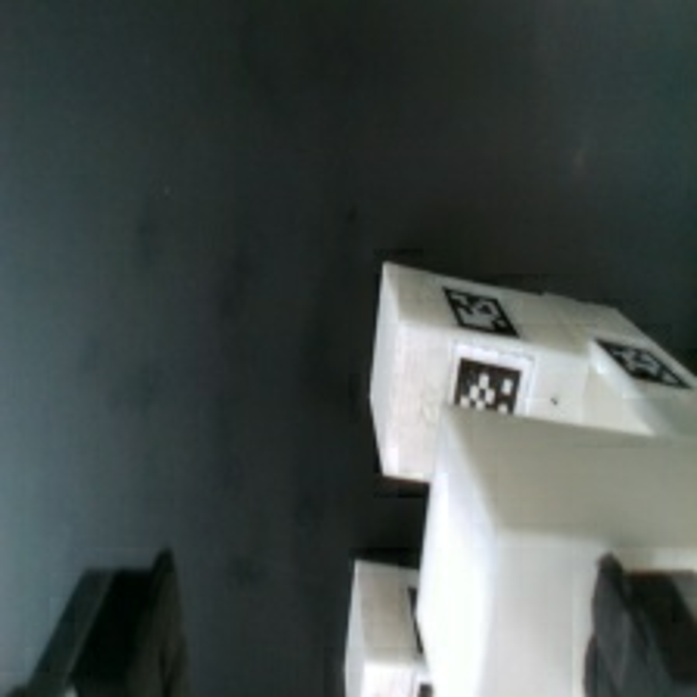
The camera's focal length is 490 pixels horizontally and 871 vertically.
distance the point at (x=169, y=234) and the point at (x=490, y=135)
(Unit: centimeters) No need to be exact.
11 centimeters
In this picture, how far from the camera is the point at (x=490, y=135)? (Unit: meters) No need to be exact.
0.17 meters
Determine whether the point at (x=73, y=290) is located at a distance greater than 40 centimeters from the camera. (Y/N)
N
